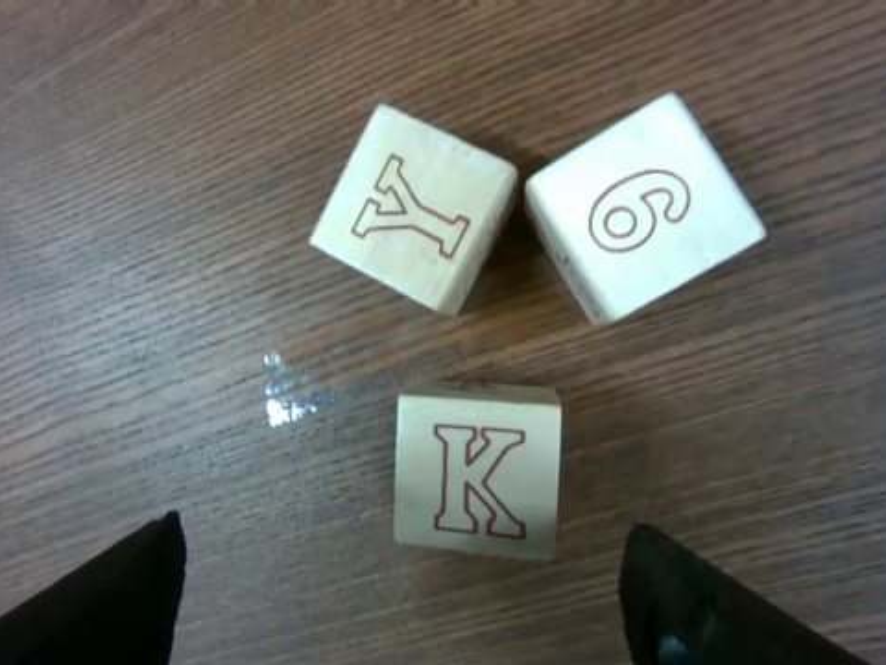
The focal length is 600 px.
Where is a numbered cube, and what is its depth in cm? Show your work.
Pixel: (643, 215)
Edges: (595, 139), (683, 284)
Apparent span = sqrt((683 - 595)**2 + (284 - 139)**2) = 170 px
Real span ~ 2.9 cm
Distance = focal length * real span / apparent span = 600 * 2.9 / 170 = 10.2 cm
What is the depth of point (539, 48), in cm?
13.6
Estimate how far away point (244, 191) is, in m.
0.151
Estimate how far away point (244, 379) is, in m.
0.151
